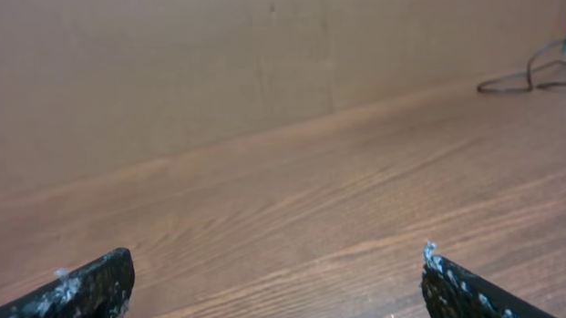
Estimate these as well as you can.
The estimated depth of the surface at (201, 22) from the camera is 52 cm.
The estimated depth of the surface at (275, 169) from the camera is 49 cm.
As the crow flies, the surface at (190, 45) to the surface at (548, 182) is 57 cm.
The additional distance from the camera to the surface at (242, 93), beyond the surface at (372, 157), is 12 cm.
